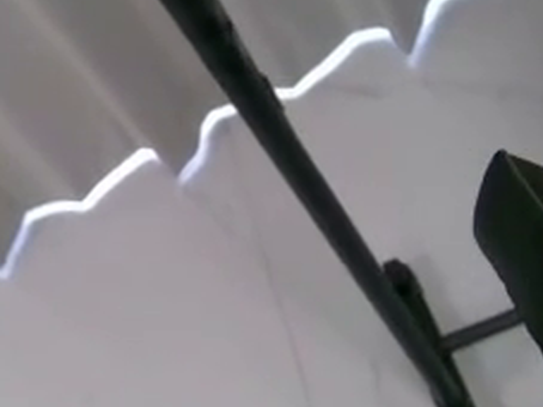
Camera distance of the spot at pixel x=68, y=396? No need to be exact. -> 1.14 meters
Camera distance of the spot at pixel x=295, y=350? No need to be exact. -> 1.04 meters
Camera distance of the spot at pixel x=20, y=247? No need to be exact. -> 1.40 meters
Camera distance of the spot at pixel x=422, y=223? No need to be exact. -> 1.08 meters
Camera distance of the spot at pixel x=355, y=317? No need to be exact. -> 1.03 meters
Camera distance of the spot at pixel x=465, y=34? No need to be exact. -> 1.26 meters
